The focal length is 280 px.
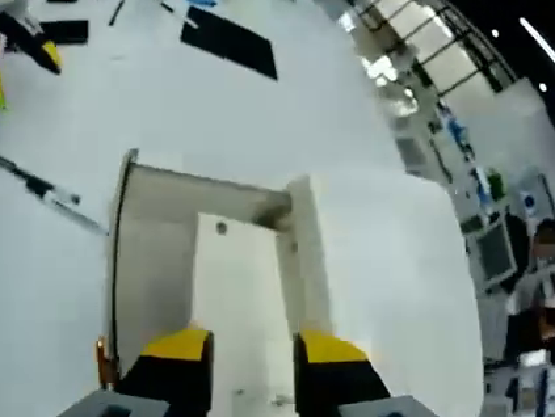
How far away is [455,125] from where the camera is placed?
8.392 ft

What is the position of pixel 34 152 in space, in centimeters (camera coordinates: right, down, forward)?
(-30.3, -7.0, 24.6)

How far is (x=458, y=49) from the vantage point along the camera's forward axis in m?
4.110

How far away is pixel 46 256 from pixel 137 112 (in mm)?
247

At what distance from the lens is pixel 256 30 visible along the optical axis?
0.696 m

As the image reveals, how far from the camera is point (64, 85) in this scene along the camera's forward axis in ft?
0.973

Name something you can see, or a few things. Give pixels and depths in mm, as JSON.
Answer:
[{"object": "pens", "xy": [43, 192], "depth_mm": 239}, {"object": "mat", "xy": [228, 39], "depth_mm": 588}]

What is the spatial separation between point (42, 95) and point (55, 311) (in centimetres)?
30.1

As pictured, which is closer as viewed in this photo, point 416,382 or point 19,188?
point 416,382

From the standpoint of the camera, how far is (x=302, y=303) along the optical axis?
16.2 centimetres

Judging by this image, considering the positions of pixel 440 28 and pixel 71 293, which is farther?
pixel 440 28

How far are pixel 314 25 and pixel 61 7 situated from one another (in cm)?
103.8

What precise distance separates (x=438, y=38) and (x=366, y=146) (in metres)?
5.828

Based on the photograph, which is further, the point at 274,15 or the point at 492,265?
the point at 492,265

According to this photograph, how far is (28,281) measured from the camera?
0.656 ft

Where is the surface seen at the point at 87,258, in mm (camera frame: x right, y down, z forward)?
(-211, 58, 255)

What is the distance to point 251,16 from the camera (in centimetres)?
72.0

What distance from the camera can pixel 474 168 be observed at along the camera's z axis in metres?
2.240
